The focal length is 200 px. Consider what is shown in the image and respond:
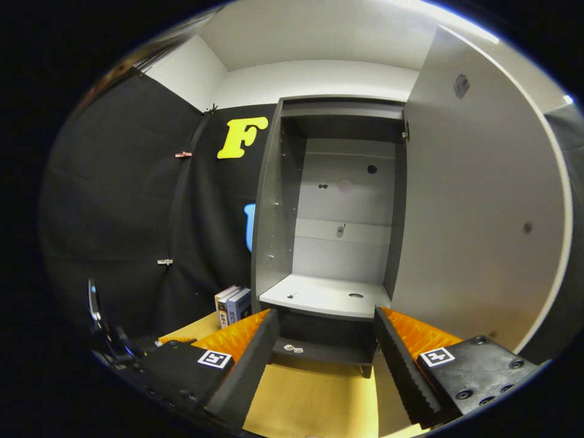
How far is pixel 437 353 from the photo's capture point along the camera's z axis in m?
0.049

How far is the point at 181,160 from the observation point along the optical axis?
100.9 cm

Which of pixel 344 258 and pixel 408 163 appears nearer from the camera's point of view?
pixel 408 163

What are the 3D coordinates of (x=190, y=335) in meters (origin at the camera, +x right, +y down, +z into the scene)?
(-0.433, 0.506, 0.566)

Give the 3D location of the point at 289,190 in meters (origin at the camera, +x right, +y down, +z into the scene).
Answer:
(-0.008, -0.101, 0.608)

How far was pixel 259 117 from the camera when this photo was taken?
3.184 ft

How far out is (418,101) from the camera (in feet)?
0.882

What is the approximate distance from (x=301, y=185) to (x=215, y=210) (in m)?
0.509

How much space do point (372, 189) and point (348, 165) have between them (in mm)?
131

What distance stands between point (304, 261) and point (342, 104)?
1.918 ft

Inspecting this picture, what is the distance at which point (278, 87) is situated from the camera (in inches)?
40.53

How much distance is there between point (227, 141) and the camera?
995mm

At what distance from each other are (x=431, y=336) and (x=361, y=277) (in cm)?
59.1

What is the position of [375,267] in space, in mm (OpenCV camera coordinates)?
(282, 193, 608)

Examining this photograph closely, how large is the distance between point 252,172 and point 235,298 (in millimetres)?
648

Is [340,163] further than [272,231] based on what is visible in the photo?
Yes

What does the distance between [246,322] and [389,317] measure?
10.4 centimetres

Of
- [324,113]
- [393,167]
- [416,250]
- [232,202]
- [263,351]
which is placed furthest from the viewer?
[232,202]

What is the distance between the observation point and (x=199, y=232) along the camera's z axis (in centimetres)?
96.0

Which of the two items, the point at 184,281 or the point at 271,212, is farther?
the point at 184,281

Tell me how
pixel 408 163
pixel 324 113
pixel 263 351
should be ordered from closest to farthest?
1. pixel 263 351
2. pixel 408 163
3. pixel 324 113

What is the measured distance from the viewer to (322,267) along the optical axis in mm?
660

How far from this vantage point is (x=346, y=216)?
64.4 cm
